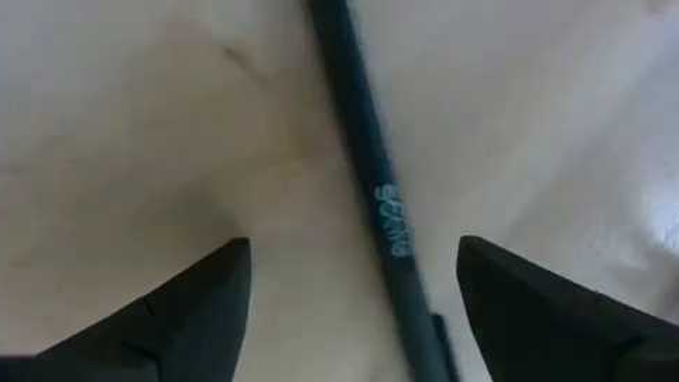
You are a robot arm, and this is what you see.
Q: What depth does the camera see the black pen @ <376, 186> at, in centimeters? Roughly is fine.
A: 12
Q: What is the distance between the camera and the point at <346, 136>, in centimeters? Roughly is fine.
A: 12
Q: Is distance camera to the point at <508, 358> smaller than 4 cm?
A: No.
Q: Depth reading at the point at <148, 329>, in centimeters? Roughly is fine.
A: 6
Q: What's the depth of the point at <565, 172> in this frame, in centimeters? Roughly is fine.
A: 14
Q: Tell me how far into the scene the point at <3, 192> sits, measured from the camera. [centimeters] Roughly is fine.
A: 10
